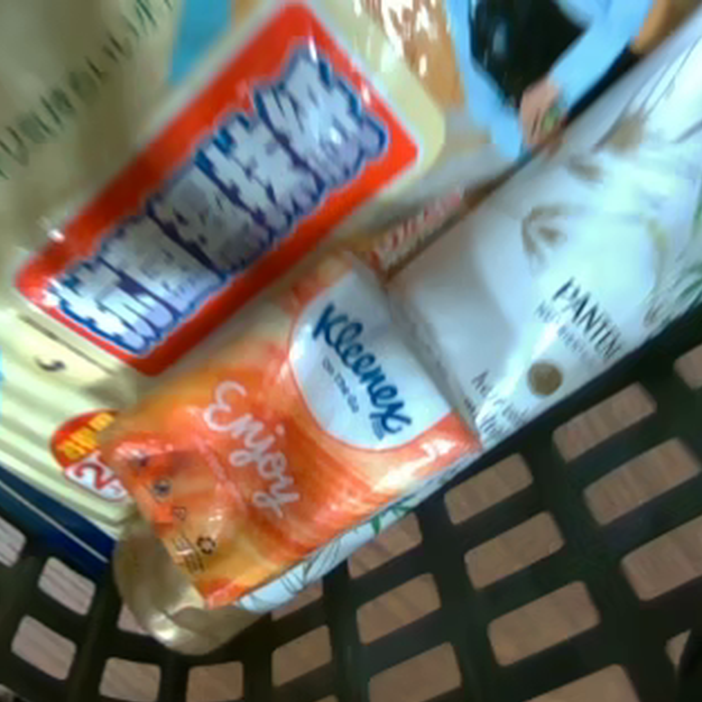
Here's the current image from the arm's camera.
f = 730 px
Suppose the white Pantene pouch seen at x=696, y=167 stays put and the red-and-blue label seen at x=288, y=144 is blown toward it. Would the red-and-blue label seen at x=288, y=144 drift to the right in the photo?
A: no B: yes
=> B
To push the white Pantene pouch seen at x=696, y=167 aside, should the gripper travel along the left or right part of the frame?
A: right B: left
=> A
